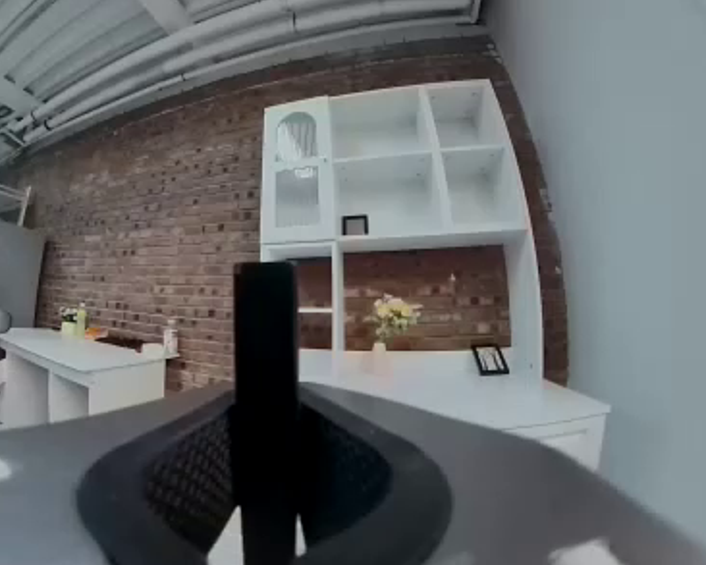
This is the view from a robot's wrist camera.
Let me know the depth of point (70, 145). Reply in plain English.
The depth of point (70, 145) is 1610 mm.
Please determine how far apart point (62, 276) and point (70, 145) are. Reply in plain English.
The straight-line distance between point (62, 276) and point (70, 145) is 1291 mm.
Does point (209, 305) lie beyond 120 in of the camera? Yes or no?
No.
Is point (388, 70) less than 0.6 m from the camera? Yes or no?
No.
